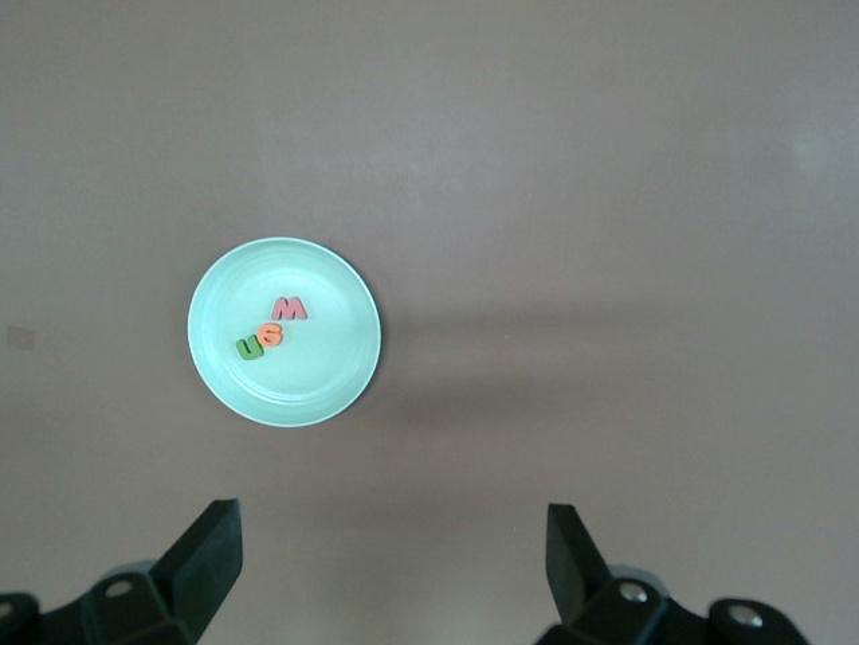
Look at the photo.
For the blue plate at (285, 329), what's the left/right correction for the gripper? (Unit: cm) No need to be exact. left 14 cm
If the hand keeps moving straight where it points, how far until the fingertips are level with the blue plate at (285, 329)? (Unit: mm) 392 mm
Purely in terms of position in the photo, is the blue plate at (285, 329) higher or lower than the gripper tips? higher
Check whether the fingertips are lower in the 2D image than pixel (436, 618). no
